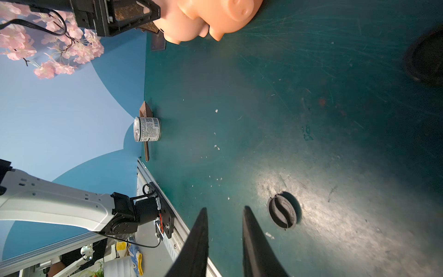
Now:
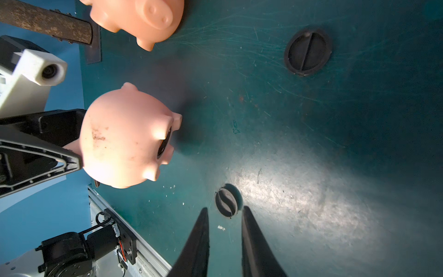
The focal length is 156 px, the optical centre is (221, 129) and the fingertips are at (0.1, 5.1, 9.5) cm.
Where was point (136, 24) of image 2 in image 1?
[215, 14]
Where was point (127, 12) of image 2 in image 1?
[211, 1]
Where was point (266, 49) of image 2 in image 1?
[373, 46]
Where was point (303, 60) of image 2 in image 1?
[439, 63]
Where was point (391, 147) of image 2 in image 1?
out of view
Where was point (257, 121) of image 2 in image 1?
[341, 131]
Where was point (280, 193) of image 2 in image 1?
[361, 221]
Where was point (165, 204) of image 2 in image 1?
[208, 194]
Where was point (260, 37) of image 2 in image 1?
[366, 31]
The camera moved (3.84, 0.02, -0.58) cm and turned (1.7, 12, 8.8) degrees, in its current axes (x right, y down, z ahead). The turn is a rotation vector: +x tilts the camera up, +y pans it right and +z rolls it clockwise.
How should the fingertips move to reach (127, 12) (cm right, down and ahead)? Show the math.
Same point in image 1: (211, 1)
Lens distortion: small
With the camera's turn undone = (211, 1) rotated by (-1.7, -12, -8.8) degrees = (158, 8)
Disparity in x = 158 − 127 = 31 px
Pixels from centre = 158 − 221 = -63 px
Depth = (focal length × move right − pixels from centre × move ahead) / disparity = (156 × 3.84 − (-63) × (-0.58)) / 31 = (599.04 − 36.54) / 31 = 562.5 / 31 = 18.1 cm
Right of the camera ≈ -11.0 cm
Down from the camera ≈ -12.8 cm
Offset = (right, down, depth) − fingertips = (-11.0, -12.8, 18.1) − (0.1, 5.1, 9.5) = (-11.1, -17.9, 8.6) cm
Would the fingertips close on that exact spot? no
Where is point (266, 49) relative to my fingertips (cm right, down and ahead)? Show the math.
Same point in image 1: (373, 46)
Lens distortion: small
With the camera's turn undone = (373, 46) rotated by (-1.7, -12, -8.8) degrees = (307, 47)
Disparity in x = 307 − 266 = 41 px
Pixels from centre = 307 − 221 = 86 px
Depth = (focal length × move right − pixels from centre × move ahead) / disparity = (156 × 3.84 − 86 × (-0.58)) / 41 = (599.04 − (-49.88)) / 41 = 648.92 / 41 = 15.8 cm
Right of the camera ≈ 4.6 cm
Down from the camera ≈ -7.5 cm
Offset = (right, down, depth) − fingertips = (4.6, -7.5, 15.8) − (0.1, 5.1, 9.5) = (4.5, -12.6, 6.3) cm
Would the fingertips close on that exact spot? no
